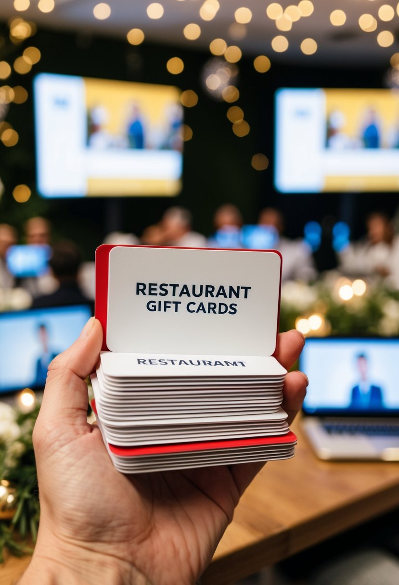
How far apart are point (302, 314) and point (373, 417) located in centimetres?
67

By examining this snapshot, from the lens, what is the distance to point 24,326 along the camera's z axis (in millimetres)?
1818

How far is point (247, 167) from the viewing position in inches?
307

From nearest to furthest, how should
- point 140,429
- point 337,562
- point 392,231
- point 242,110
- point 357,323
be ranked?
1. point 140,429
2. point 337,562
3. point 357,323
4. point 392,231
5. point 242,110

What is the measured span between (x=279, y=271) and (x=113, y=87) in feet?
18.6

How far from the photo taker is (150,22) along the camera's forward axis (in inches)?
229

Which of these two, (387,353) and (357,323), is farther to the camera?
(357,323)

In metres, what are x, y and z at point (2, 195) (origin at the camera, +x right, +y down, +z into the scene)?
(-1.97, -0.97, 5.53)

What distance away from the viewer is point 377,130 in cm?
671

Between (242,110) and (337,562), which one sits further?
(242,110)

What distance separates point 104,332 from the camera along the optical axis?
0.91m

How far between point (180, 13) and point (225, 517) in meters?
5.52

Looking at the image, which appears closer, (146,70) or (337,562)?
(337,562)

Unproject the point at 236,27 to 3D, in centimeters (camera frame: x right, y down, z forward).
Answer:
(40, -289, 602)

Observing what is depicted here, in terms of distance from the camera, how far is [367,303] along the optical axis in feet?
8.04

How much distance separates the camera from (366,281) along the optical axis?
304 cm

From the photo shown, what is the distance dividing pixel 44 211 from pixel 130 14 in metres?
2.14

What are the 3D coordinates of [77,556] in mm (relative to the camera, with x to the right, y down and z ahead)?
(-193, 418, 877)

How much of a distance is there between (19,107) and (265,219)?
9.38ft

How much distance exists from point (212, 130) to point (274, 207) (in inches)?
57.1

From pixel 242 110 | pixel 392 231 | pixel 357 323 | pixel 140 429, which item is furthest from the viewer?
pixel 242 110

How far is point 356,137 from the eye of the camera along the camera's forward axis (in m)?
6.73

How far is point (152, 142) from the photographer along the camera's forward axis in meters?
6.33
